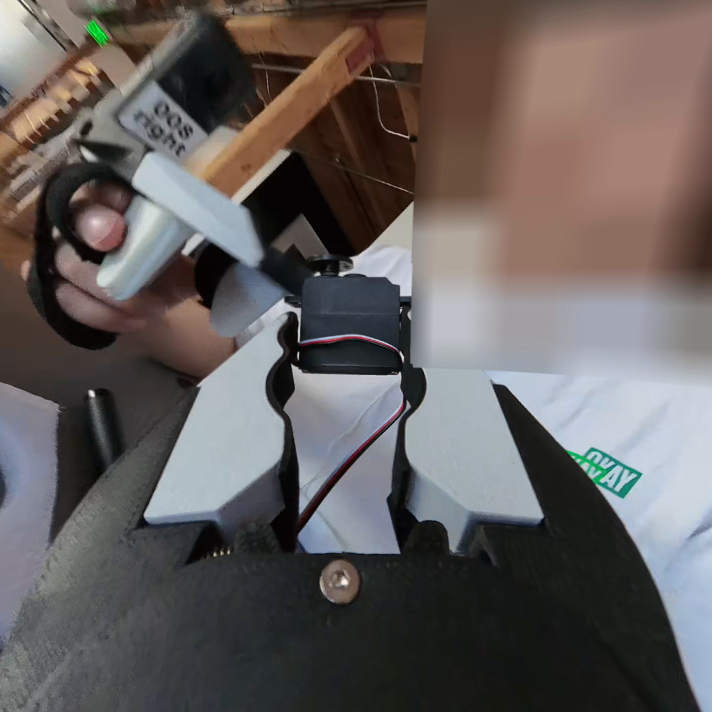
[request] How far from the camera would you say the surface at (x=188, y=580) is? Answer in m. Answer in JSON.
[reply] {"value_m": 0.05}
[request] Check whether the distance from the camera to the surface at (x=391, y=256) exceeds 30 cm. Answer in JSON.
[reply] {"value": true}
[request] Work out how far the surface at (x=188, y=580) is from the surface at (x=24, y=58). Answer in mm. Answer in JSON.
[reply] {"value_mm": 7403}
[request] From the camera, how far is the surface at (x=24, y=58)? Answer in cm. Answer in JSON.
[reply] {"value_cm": 437}
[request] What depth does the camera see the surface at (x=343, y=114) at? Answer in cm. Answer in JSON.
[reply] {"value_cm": 349}
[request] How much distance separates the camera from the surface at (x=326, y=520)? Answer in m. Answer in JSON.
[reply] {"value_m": 0.29}
